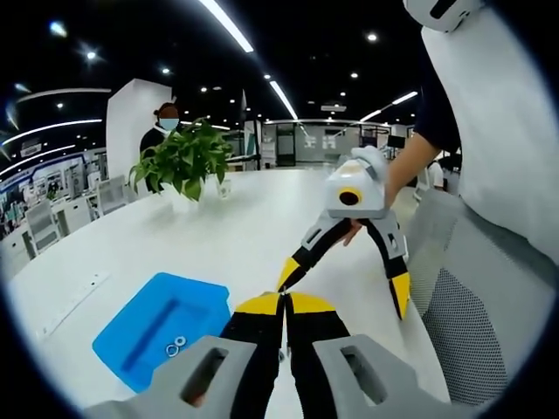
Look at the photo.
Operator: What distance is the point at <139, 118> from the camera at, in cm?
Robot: about 208.6 cm
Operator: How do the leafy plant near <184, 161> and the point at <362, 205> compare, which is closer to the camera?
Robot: the point at <362, 205>
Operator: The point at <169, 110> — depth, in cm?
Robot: about 118.5 cm
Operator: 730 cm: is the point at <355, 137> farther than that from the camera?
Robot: no
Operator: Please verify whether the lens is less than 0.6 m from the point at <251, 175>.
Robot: no
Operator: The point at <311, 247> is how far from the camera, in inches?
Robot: about 9.3 in
